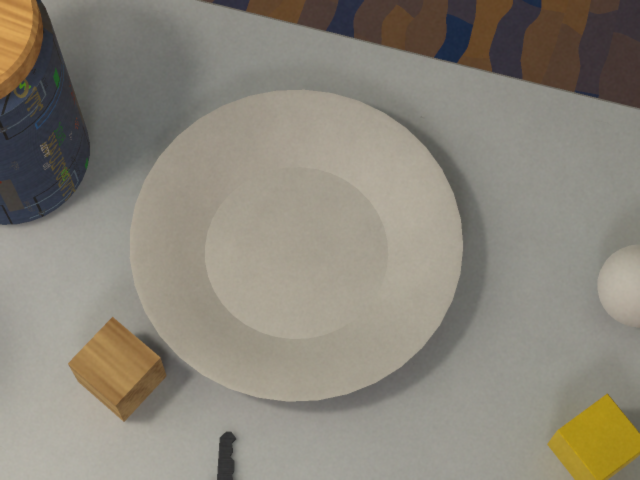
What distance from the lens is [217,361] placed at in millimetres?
662

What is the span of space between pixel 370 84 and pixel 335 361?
0.155 meters

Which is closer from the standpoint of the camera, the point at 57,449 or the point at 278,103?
the point at 57,449

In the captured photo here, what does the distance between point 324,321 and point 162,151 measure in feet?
0.406

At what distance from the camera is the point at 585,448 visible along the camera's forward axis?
637 mm

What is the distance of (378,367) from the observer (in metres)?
0.660

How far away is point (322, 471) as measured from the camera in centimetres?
66.2

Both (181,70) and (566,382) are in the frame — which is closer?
(566,382)

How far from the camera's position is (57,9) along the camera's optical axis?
74.8 cm

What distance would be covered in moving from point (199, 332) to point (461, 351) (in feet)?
0.418

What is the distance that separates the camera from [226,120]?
70.6 cm

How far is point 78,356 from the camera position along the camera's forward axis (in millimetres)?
647

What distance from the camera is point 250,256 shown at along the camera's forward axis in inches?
27.38

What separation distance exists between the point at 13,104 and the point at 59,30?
15.8 cm

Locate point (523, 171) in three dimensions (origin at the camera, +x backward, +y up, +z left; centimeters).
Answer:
(-71.8, 3.5, -10.4)

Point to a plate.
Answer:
(296, 245)

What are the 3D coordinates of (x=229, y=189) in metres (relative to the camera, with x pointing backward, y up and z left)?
(-0.707, 0.025, 0.046)

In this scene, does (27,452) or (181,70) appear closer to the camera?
(27,452)
